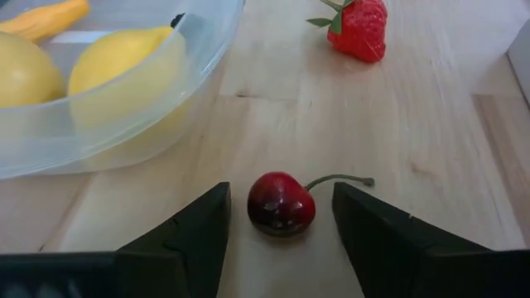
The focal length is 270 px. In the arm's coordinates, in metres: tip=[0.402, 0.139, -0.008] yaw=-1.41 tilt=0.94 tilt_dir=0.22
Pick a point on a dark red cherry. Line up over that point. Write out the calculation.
Dark red cherry: pixel (281, 203)
Spot straight below the gripper: (290, 195)
Offset right in the picture ~ -0.003 m
Offset up in the picture ~ -0.009 m
Picture right, in the arm's axes = (cos(yaw), sin(yaw)) = (cos(-1.41), sin(-1.41)) = (0.160, -0.987)
Picture up, in the arm's axes = (-sin(yaw), cos(yaw)) = (0.987, 0.160)
Move = offset right * picture right + offset up * picture up = -0.003 * (0.160, -0.987) + (-0.009) * (0.987, 0.160) = (-0.009, 0.002) m
New position = tip + move = (0.402, 0.139) + (-0.009, 0.002) = (0.393, 0.141) m
Length of the move = sqrt((-0.009)**2 + 0.002**2) = 0.009 m
Lined up already (within 0.02 m)? 0.009 < 0.02, so yes
